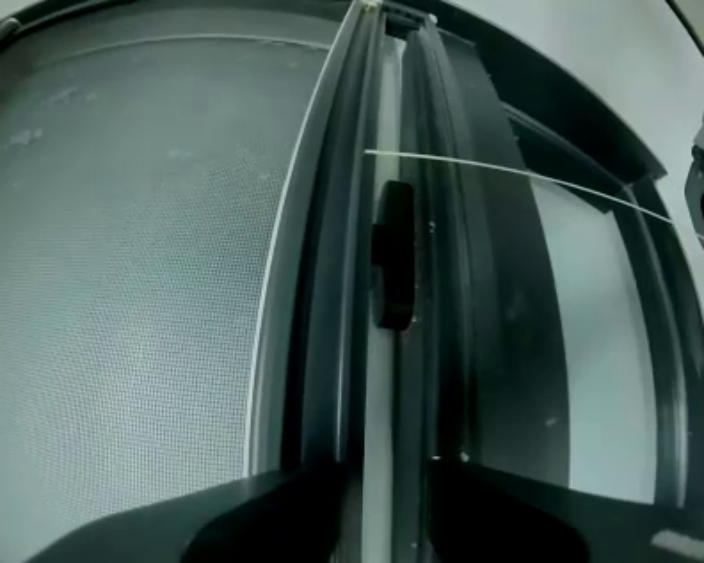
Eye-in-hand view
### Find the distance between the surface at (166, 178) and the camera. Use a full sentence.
The depth at the surface at (166, 178) is 7.5 in.

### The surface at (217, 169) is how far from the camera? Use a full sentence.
Relative to the camera, the surface at (217, 169) sits at a depth of 7.8 in.

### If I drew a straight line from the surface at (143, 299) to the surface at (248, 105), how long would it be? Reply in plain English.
Straight-line distance, the surface at (143, 299) to the surface at (248, 105): 9.1 in.

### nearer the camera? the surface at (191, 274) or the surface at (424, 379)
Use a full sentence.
Between the surface at (191, 274) and the surface at (424, 379), the one that comes first in depth is the surface at (424, 379).

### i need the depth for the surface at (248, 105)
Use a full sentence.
The distance from the camera to the surface at (248, 105) comes out to 10.9 in.

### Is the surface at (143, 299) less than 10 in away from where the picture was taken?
yes

